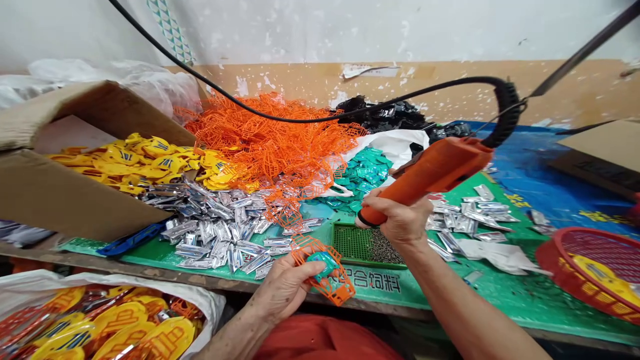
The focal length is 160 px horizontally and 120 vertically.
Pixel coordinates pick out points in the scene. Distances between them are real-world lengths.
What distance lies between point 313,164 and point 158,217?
0.365 m

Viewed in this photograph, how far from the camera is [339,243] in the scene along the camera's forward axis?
1.021 feet

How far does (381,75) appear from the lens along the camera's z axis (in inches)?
24.81

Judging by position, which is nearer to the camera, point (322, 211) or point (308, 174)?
point (322, 211)

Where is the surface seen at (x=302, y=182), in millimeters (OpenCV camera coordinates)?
(-29, 1, 450)

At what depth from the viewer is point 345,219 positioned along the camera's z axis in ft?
1.213

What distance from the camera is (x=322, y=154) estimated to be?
453 mm

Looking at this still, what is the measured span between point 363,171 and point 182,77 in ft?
2.330

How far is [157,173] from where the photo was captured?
0.401 m

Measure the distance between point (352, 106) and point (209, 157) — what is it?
59.5cm

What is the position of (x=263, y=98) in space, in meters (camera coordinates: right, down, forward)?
(-0.206, -0.465, 0.660)

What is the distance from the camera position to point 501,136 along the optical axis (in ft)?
0.393

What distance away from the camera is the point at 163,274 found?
10.80 inches

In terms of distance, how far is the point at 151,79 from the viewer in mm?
437

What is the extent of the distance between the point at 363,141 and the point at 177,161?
21.08 inches

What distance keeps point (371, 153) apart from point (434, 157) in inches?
15.13

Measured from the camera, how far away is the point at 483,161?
0.431 ft

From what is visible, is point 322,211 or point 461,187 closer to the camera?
point 322,211

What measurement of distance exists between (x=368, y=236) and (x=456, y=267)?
6.44 inches

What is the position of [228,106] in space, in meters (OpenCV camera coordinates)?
(-0.302, -0.366, 0.572)
